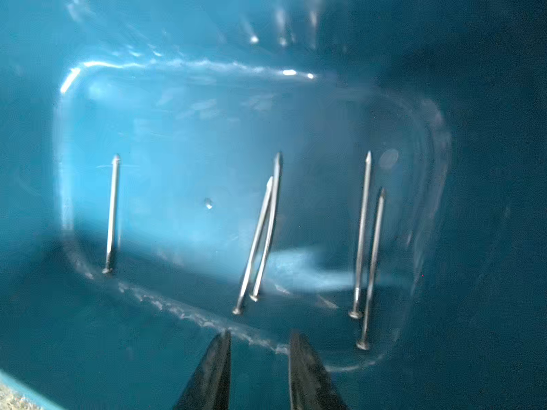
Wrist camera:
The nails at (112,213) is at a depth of six inches.
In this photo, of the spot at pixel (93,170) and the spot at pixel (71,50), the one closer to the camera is the spot at pixel (71,50).
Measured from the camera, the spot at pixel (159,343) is five inches away.
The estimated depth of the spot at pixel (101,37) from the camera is four inches.
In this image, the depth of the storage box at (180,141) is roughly five inches.
